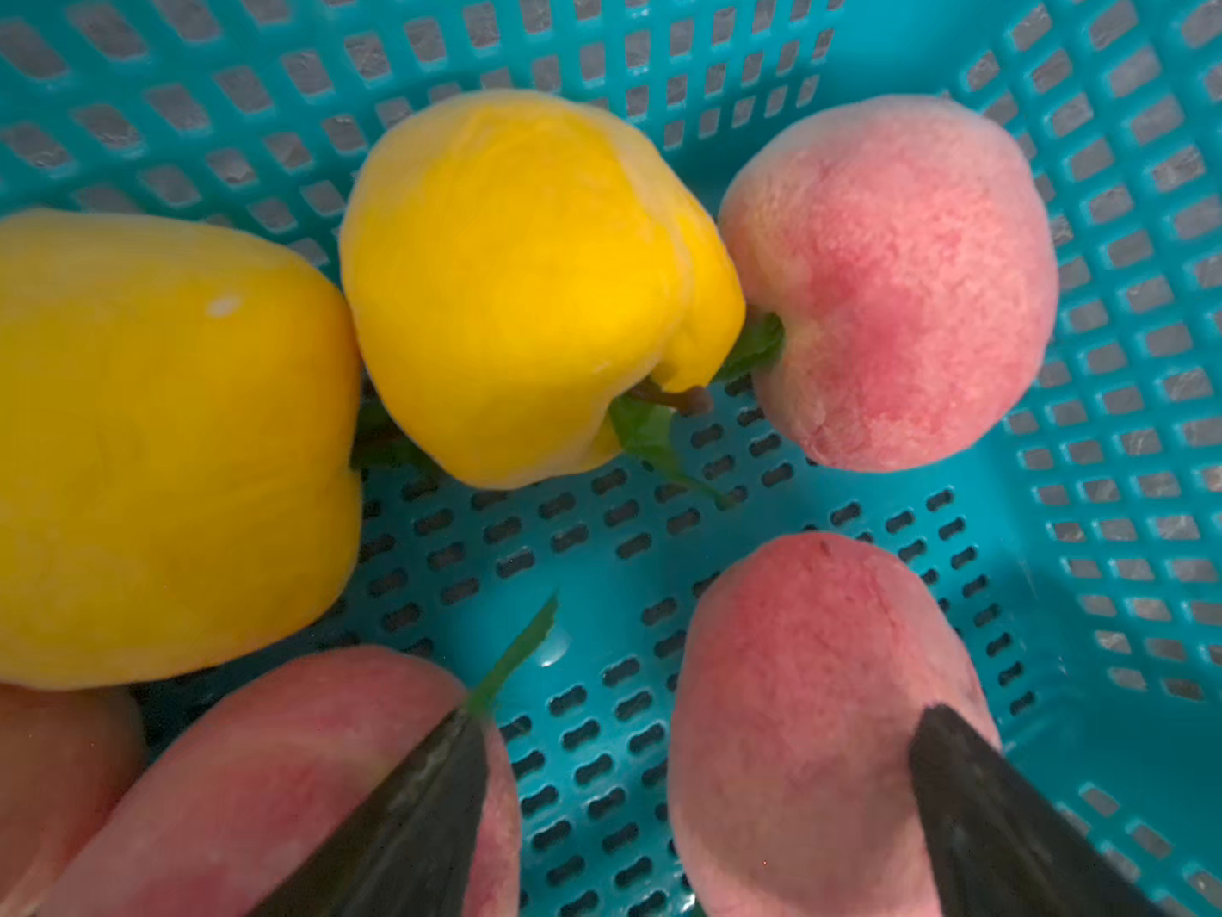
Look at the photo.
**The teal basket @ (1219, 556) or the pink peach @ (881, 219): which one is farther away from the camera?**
The teal basket

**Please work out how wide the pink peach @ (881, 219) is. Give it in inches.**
~2.2 in

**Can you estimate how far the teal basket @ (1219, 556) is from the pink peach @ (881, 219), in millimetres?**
~115 mm

